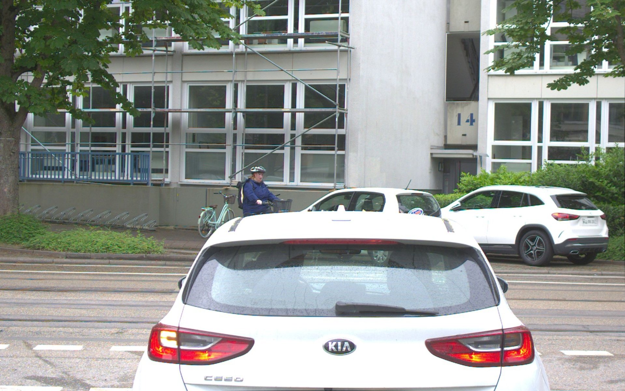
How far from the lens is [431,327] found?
4.29m

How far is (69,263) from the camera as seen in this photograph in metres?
19.4

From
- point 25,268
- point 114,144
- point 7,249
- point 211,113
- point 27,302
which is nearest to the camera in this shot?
point 27,302

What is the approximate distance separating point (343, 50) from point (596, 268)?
1130cm

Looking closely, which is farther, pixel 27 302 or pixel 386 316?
pixel 27 302

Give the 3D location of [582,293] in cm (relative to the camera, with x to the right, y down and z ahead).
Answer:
(395, 147, 1622)

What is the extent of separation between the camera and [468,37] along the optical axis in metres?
38.7

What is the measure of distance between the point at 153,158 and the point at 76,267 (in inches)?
489

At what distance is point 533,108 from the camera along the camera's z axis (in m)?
40.4

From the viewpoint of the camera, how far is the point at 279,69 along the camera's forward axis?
31.1 meters

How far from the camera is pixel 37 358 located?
9.84 m

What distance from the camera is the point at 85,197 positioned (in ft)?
104

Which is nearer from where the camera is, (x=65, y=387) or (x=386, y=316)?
(x=386, y=316)

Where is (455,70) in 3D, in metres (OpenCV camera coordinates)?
(4.83, -4.01, 37.11)

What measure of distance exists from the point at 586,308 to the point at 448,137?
74.0ft

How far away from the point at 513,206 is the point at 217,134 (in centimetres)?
1322

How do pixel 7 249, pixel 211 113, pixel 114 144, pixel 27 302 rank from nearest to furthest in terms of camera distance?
pixel 27 302, pixel 7 249, pixel 211 113, pixel 114 144

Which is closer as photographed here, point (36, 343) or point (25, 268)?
point (36, 343)

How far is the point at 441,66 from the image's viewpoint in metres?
35.7

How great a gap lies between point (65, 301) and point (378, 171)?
18.1 meters

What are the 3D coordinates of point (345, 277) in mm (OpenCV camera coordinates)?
(138, 340, 4428)

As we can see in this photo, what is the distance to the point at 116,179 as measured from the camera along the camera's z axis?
31.4m

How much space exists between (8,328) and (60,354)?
156 centimetres
